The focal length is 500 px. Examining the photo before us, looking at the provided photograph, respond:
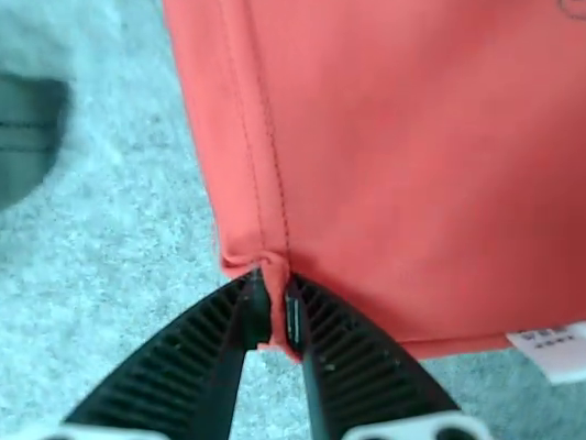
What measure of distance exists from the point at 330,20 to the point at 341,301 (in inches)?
2.57

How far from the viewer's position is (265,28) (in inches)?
4.60

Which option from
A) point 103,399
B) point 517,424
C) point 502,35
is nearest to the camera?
point 103,399

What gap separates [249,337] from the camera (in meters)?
0.12

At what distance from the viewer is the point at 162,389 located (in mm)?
90

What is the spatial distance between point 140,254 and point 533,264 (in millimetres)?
111

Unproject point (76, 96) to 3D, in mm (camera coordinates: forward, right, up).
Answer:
(130, -57, 32)

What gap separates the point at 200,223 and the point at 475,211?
0.07m

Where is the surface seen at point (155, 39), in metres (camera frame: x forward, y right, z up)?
(0.124, -0.034, 0.045)

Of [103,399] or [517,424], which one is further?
[517,424]

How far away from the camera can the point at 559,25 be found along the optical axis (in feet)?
0.38

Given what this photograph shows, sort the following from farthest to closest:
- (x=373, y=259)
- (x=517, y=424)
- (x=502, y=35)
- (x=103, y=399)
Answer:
(x=517, y=424) → (x=373, y=259) → (x=502, y=35) → (x=103, y=399)

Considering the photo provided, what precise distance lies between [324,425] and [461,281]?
0.233 ft

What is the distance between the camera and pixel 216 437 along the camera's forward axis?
9.2 centimetres

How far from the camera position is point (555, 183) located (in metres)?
0.13

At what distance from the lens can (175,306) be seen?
0.506 feet

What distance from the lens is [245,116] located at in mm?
123

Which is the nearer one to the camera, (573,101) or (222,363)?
(222,363)

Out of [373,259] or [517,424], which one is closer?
[373,259]

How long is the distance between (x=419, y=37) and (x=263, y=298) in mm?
72

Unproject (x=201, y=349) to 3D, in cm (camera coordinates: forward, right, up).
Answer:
(10.1, -1.8, -2.6)

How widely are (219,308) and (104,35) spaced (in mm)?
74

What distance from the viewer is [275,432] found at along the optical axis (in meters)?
0.17
